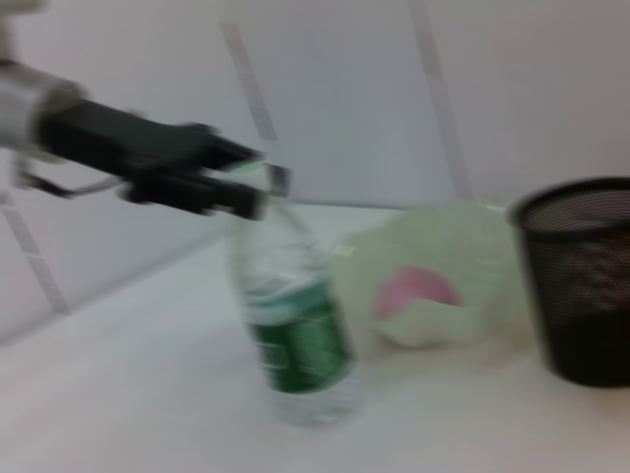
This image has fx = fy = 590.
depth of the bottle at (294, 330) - 38 cm
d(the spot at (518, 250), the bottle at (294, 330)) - 25 cm
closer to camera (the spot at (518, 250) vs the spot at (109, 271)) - the spot at (518, 250)
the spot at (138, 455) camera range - 45 cm
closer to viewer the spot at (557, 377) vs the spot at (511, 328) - the spot at (557, 377)
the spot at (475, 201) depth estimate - 58 cm
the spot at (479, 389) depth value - 39 cm
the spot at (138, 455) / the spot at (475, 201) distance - 37 cm
